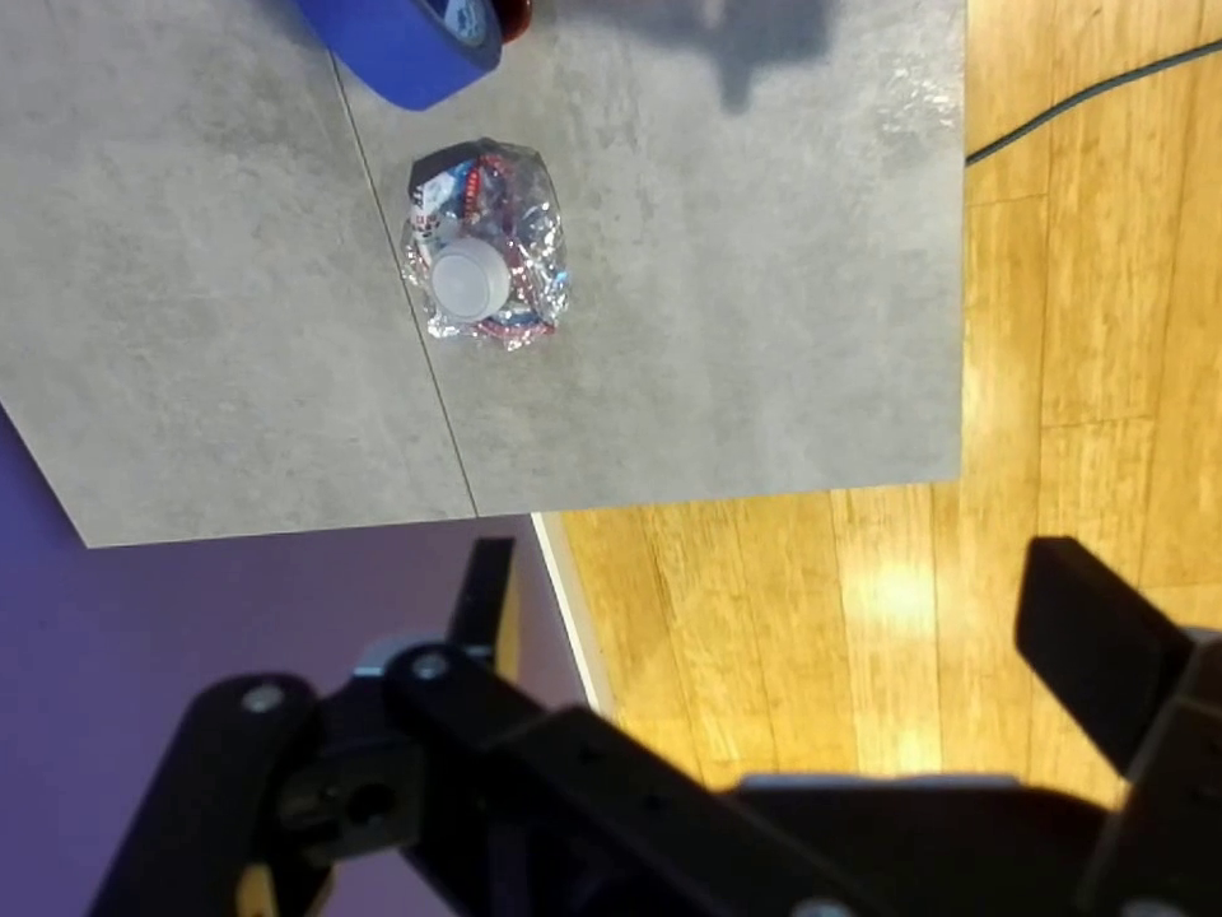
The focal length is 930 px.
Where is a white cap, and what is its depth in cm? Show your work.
Location: (471, 269)
Opposite edges: (450, 242), (487, 316)
Size in pixels = √((487 − 450)² + (316 − 242)²) = 83 px
Physical size ≈ 2.9 cm
Depth = focal length × physical size ÷ size in pixels = 930 × 2.9 ÷ 83 = 32.5 cm
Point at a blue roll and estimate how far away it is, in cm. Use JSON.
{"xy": [420, 46], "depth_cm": 26.3}
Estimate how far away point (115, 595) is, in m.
0.528
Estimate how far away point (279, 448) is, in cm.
45.3
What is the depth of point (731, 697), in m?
1.679
